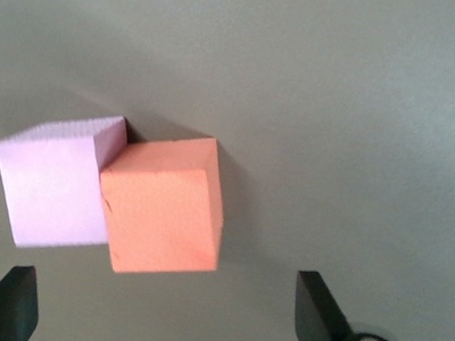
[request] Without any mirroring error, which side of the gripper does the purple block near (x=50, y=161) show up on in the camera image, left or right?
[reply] Left.
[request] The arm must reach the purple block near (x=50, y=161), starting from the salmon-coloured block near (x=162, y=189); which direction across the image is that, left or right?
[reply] Left.
